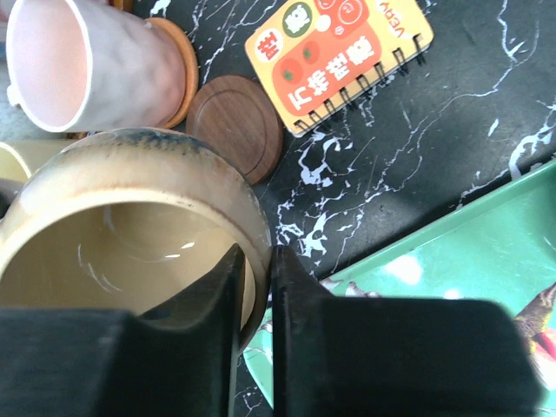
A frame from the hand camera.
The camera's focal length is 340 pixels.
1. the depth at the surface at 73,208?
3.7 inches
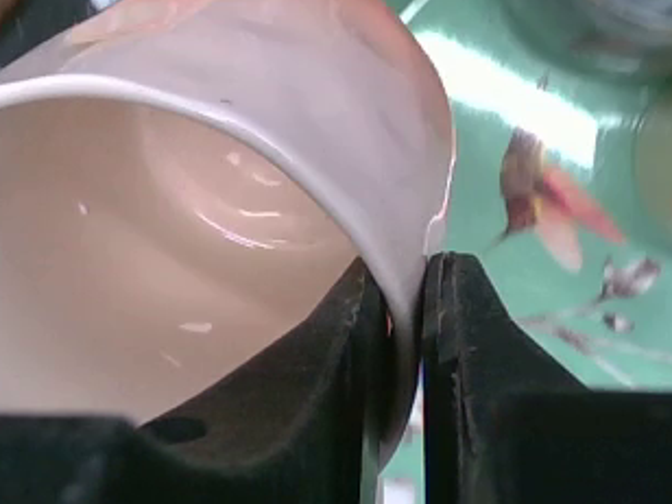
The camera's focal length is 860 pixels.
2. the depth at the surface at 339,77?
5.3 inches
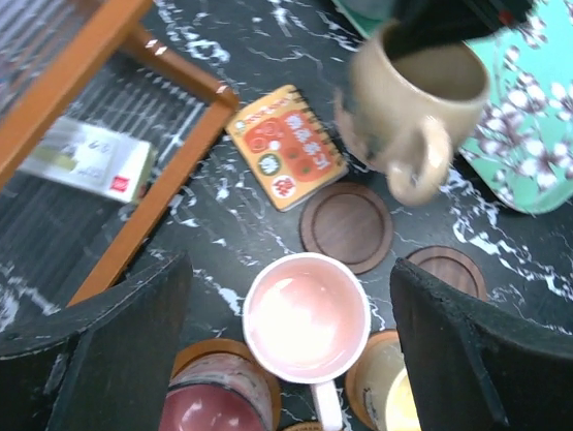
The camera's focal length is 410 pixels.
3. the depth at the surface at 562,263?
15.4 inches
